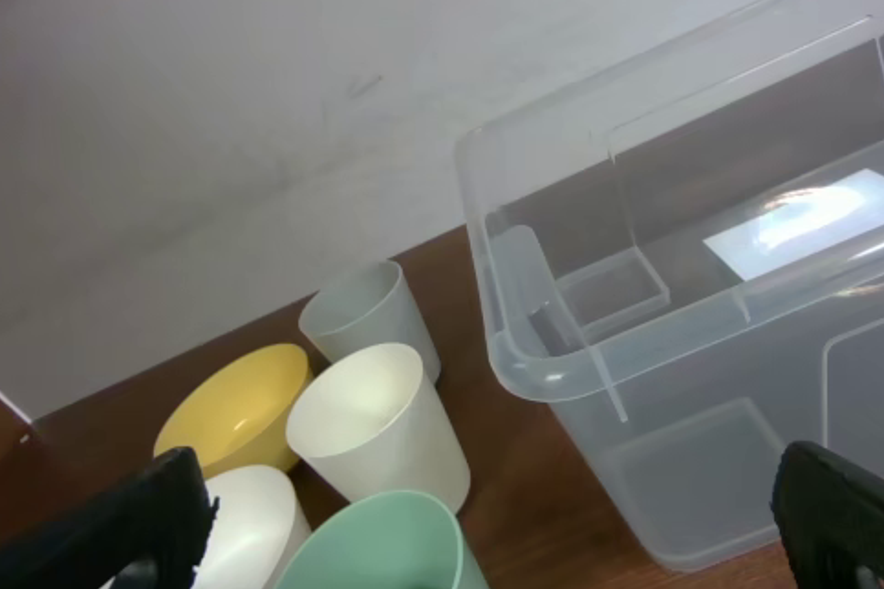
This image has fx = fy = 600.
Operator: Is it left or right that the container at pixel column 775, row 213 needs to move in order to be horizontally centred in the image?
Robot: left
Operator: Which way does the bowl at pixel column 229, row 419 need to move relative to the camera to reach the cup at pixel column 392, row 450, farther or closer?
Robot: closer
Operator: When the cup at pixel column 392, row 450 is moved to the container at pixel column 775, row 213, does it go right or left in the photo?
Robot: right
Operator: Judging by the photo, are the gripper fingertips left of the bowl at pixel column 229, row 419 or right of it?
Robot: right
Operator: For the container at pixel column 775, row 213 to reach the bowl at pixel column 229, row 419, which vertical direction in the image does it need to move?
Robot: down
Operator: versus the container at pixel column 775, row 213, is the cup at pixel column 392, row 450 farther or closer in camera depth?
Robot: closer
